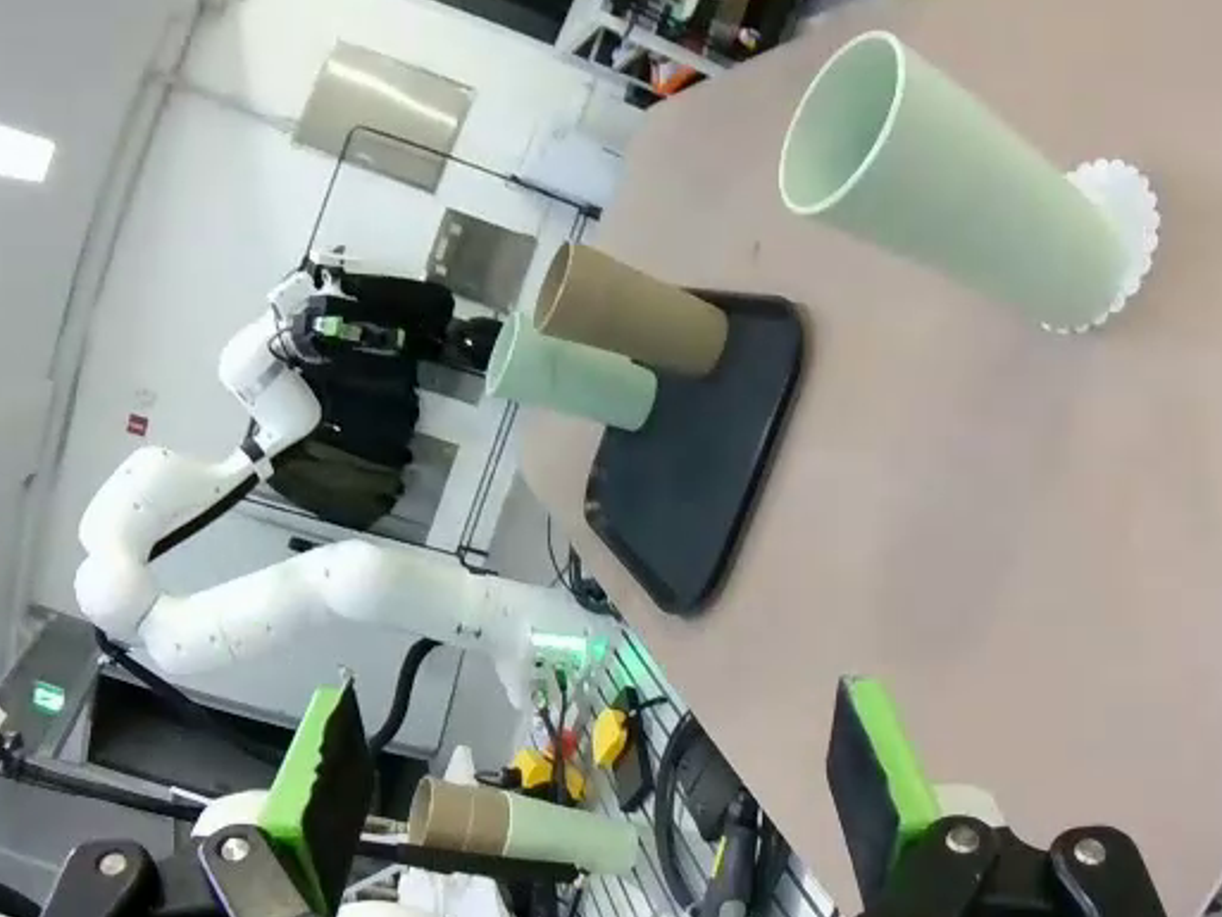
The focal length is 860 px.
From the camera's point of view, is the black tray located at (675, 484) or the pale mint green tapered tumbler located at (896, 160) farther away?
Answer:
The black tray.
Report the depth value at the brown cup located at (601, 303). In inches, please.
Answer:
27.4 in.
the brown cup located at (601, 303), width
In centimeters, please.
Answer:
6.9 cm.
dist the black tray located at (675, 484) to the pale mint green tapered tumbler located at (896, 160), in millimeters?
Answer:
486 mm.
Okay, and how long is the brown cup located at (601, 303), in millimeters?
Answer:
166 mm.
